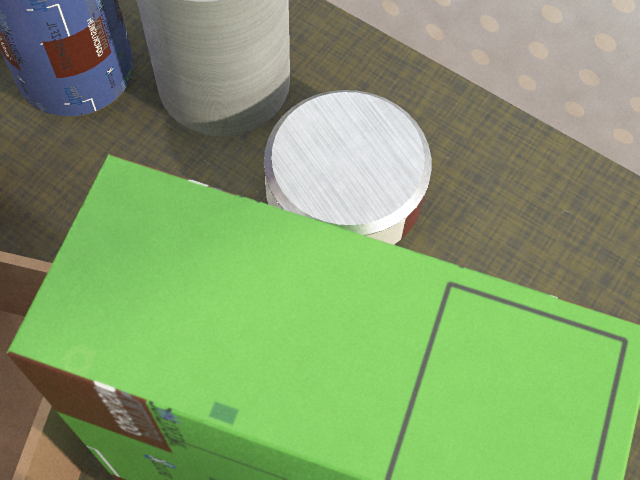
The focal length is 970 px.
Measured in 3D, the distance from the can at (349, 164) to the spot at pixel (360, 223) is 3.3 cm.
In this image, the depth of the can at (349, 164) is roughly 48.6 cm.
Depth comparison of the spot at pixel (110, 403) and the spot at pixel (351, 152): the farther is the spot at pixel (351, 152).
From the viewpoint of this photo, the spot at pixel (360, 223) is 47.2 cm away.
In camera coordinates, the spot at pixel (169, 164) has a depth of 52.4 cm.
